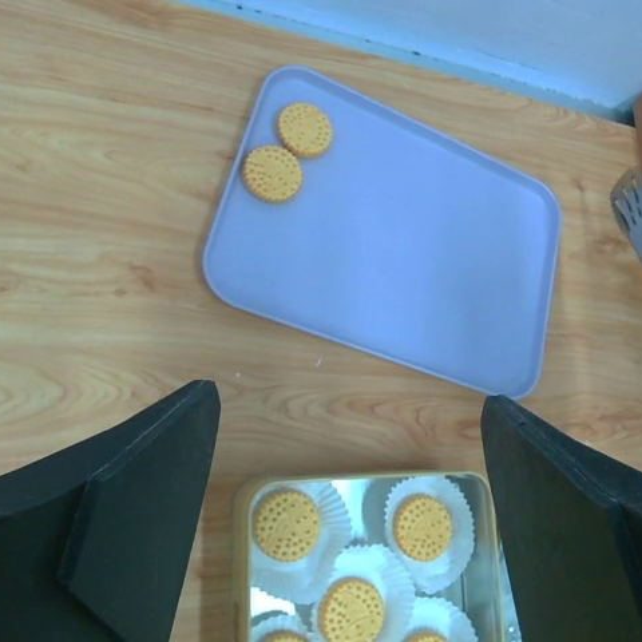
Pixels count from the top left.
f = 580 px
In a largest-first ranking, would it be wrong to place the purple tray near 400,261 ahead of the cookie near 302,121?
No.
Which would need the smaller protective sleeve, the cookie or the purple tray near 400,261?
The cookie.
